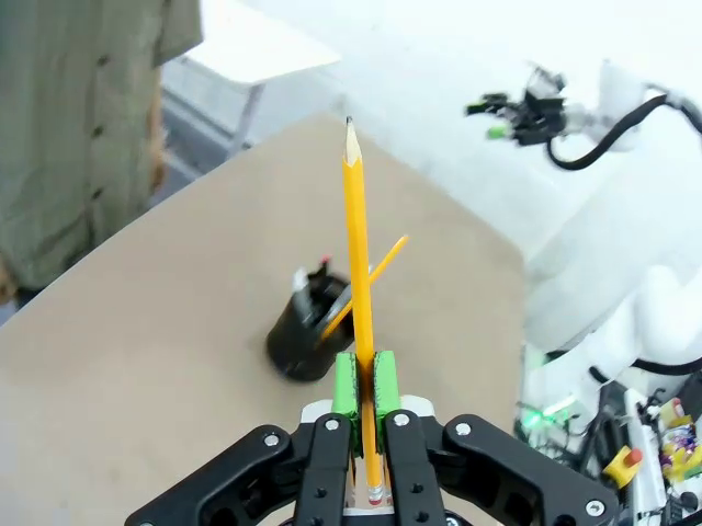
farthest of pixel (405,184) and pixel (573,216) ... Pixel (573,216).
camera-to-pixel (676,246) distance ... 57 inches.
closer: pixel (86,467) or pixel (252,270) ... Pixel (86,467).
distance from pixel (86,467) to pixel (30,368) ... 4 inches.
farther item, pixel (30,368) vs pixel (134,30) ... Pixel (134,30).
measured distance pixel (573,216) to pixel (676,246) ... 23 inches.
